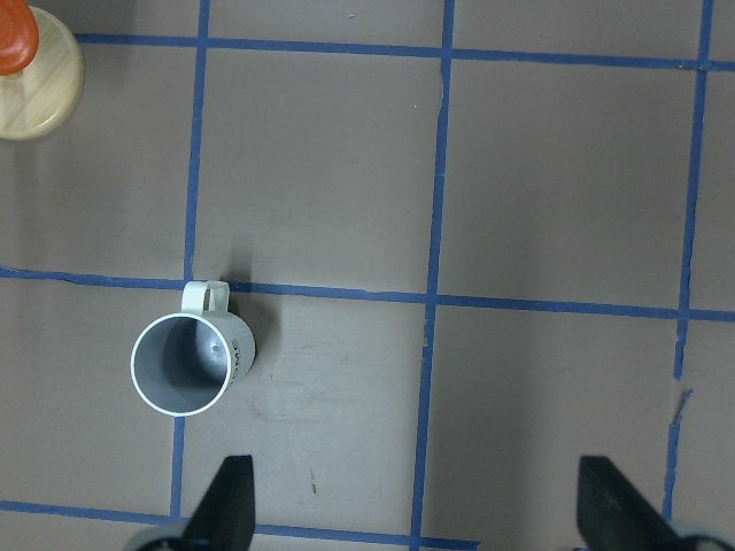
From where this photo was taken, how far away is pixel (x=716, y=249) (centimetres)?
50.6 centimetres
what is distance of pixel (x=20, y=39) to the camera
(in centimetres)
44.5 centimetres
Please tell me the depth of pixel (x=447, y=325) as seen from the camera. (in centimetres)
51.9 centimetres
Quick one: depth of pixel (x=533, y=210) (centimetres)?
51.3 centimetres
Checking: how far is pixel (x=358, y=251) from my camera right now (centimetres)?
52.1 centimetres
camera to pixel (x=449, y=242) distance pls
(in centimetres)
51.7 centimetres
